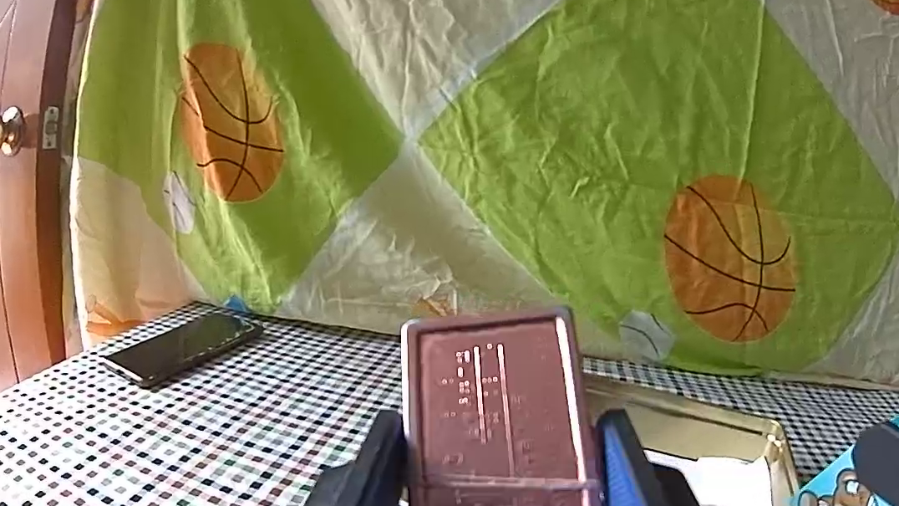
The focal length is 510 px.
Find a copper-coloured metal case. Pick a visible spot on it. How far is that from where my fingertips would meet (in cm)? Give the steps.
Where the fingertips would meet: pixel (498, 426), depth ≈ 13.1 cm
Copper-coloured metal case: pixel (503, 467), depth ≈ 10.4 cm
Ahead = object depth − fingertip depth = 10.4 − 13.1 = -2.7 cm
Right of the fingertips ≈ 0.1 cm
Down from the fingertips ≈ 0.2 cm
Straight-line distance = √(ahead² + right² + down²) = √((-2.7)² + 0.1² + 0.2²) = 2.7 cm
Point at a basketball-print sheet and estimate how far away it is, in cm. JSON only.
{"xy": [557, 57], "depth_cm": 41.3}
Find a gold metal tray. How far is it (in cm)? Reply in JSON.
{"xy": [770, 442], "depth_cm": 29.9}
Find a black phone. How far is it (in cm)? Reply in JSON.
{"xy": [185, 350], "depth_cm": 38.7}
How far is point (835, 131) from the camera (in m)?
0.413
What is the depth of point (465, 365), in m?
0.116
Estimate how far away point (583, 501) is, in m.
0.100
